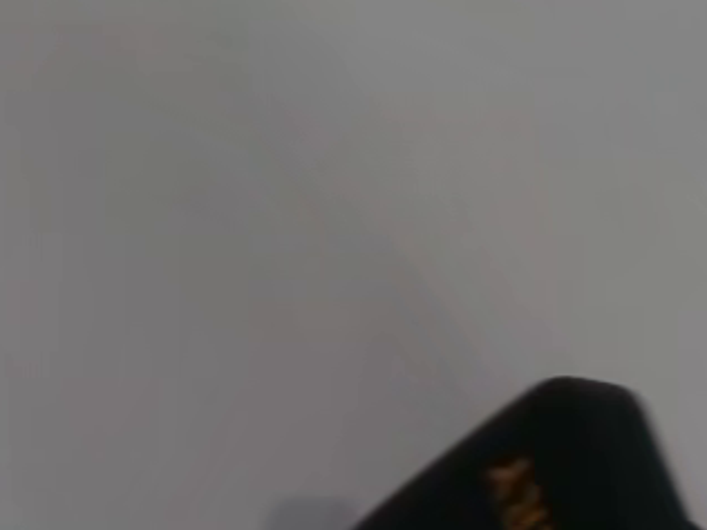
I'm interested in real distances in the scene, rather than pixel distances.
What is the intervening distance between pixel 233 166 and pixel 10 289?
2.47 inches

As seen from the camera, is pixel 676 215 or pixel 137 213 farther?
pixel 676 215

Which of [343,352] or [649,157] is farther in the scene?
[649,157]

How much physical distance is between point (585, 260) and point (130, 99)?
11.7cm

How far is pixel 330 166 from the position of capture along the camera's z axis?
0.332m

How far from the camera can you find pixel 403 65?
360 mm

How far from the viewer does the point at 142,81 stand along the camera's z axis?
1.089 feet

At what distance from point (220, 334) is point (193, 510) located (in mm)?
42

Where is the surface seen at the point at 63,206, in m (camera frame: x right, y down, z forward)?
(-0.064, -0.013, 0.304)

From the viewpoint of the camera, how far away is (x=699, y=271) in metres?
0.343

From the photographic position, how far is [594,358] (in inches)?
12.49

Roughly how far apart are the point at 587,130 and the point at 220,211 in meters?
0.108

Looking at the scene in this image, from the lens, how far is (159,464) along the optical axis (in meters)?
0.273

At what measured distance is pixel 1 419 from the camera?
270 millimetres

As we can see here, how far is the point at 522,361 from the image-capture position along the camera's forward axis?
31.1 cm

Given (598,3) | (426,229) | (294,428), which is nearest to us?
(294,428)

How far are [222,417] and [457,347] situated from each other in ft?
0.191

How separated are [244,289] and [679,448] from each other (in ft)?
0.340

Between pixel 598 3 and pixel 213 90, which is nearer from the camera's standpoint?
pixel 213 90

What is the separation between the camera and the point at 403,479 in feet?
0.935

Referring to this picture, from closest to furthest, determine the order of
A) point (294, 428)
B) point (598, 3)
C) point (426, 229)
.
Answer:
1. point (294, 428)
2. point (426, 229)
3. point (598, 3)

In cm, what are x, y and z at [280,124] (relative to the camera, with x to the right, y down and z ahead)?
(-1.8, -3.5, 33.6)

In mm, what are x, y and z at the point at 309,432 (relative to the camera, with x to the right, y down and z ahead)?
(-9, 35, 286)
